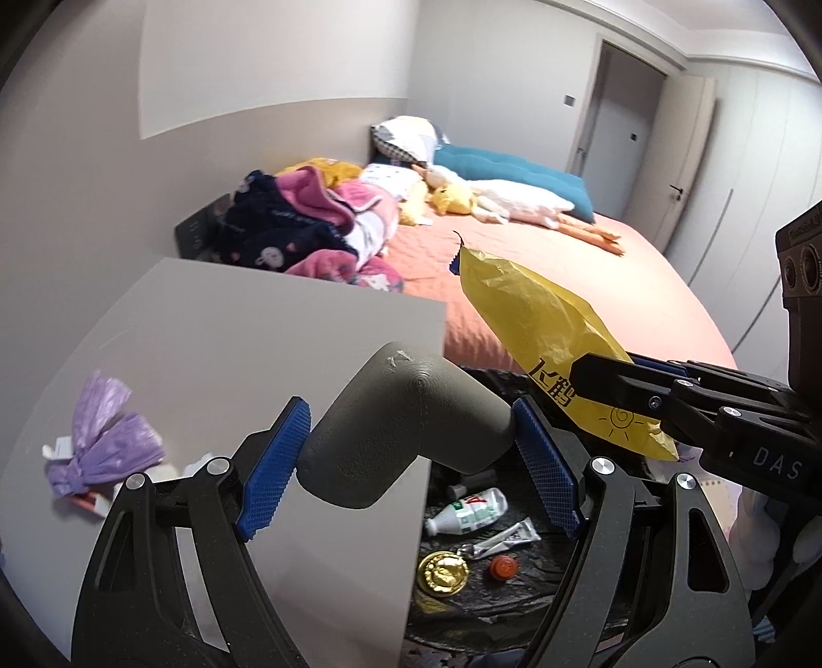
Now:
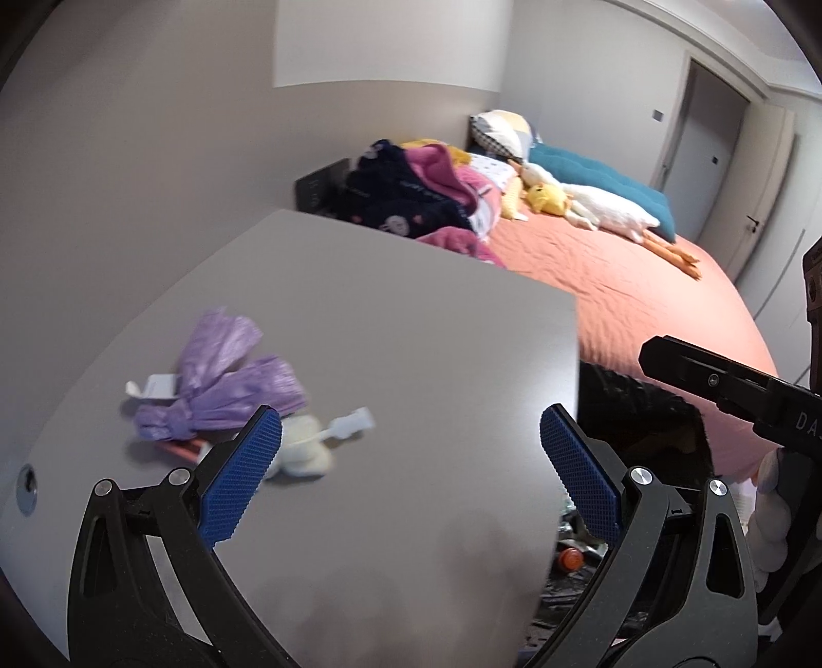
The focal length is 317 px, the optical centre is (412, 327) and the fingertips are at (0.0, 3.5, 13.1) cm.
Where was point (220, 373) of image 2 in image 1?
[99, 432]
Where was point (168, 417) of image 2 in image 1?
[68, 475]
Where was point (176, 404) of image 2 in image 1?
[72, 463]
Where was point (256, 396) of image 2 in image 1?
[124, 451]
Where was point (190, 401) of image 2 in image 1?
[80, 459]
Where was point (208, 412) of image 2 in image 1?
[94, 468]
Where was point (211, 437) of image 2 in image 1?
[101, 489]
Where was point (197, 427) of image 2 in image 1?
[88, 482]
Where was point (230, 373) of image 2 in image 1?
[106, 431]
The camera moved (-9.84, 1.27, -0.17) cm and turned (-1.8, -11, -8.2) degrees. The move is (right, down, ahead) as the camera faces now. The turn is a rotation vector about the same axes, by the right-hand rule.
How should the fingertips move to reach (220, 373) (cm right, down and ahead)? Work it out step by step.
Same point in image 1: (99, 432)
Lens distortion: too large to triangulate
Depth by eye ≈ 21.2 cm
Right of the camera ≈ -14.9 cm
Down from the camera ≈ 3.6 cm
From the fingertips = (right, down, depth) − fingertips = (-14.9, 3.6, 21.2) − (0.0, 3.5, 13.1) = (-14.9, 0.1, 8.1) cm
Between the fingers? no
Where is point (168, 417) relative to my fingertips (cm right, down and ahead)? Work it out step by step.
Same point in image 1: (68, 475)
Lens distortion: too large to triangulate
Depth by eye ≈ 17.5 cm
Right of the camera ≈ -18.0 cm
Down from the camera ≈ 6.7 cm
From the fingertips = (right, down, depth) − fingertips = (-18.0, 6.7, 17.5) − (0.0, 3.5, 13.1) = (-18.0, 3.2, 4.4) cm
Between the fingers? no
